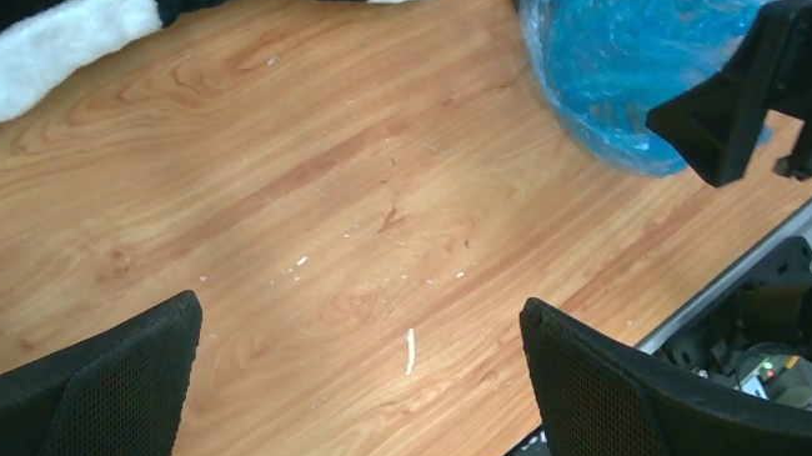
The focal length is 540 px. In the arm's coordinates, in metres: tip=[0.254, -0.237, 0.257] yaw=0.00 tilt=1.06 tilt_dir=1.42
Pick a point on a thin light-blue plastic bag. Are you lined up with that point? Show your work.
Thin light-blue plastic bag: at (642, 3)
Where the gripper would land if lowered straight down: (270, 313)
Error right in the image ≈ 0.287 m
Error up in the image ≈ 0.259 m
Image right, in the arm's axes = (cos(yaw), sin(yaw)) = (cos(0.00), sin(0.00)) = (1.000, 0.000)
Image up, in the arm's axes = (-sin(yaw), cos(yaw)) = (0.000, 1.000)
Move = error right × image right + error up × image up = 0.287 × (1.000, 0.000) + 0.259 × (0.000, 1.000) = (0.287, 0.259) m
Goal = tip + move = (0.254, -0.237) + (0.287, 0.259) = (0.541, 0.022) m
Length of the move = √(0.287² + 0.259²) = 0.387 m
Lined up (within 0.02 m)? 0.387 ≥ 0.02, so no
